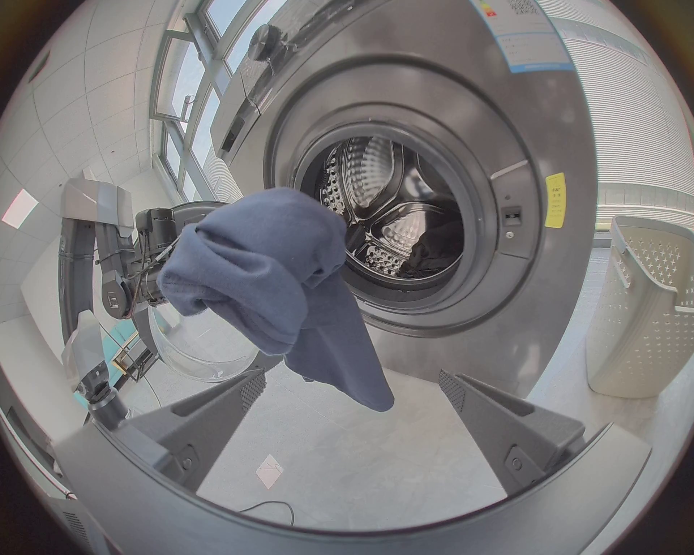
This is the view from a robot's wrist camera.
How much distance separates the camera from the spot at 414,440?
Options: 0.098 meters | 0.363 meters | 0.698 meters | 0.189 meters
0.363 meters
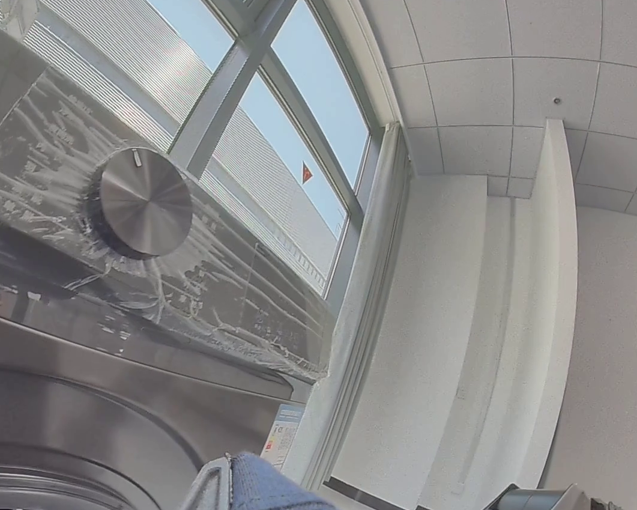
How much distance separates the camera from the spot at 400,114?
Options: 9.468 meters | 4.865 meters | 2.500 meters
2.500 meters
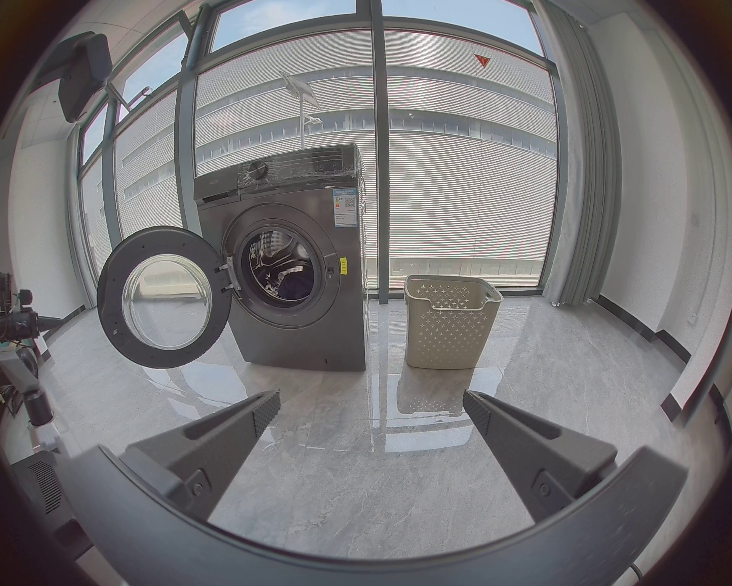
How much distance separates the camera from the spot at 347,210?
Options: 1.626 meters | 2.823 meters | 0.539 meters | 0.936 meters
0.539 meters
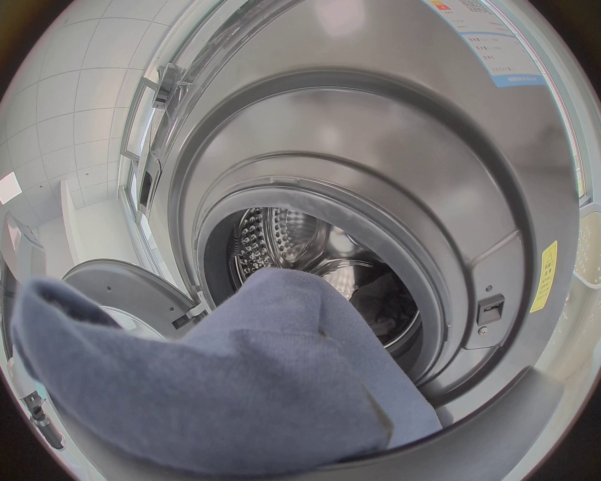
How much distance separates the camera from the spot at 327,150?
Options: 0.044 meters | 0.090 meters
0.090 meters
